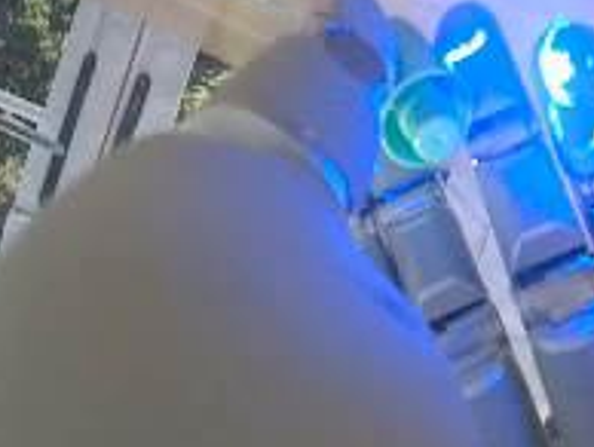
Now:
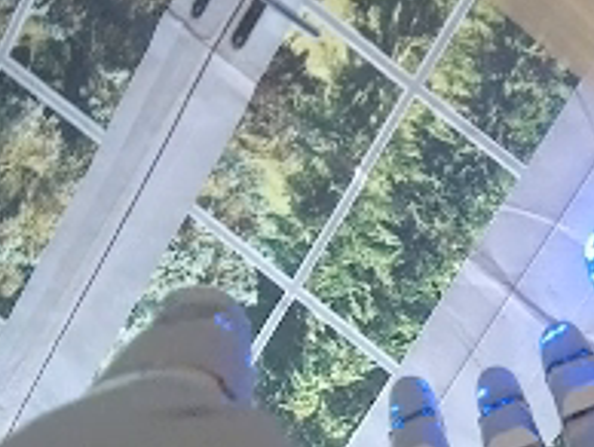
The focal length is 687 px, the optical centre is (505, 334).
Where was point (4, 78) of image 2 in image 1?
out of view
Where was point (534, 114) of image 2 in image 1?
hidden
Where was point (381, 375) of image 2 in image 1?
out of view
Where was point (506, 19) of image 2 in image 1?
hidden
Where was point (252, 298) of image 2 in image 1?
out of view
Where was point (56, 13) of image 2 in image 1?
out of view
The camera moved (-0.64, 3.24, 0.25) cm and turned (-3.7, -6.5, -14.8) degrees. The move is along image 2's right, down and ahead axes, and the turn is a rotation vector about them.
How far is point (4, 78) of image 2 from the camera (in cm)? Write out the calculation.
Same point in image 1: out of view, so can't triangulate
Estimated depth ≈ 62.2 cm
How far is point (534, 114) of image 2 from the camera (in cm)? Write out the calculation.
Same point in image 1: hidden, so can't triangulate
Estimated depth ≈ 58.3 cm
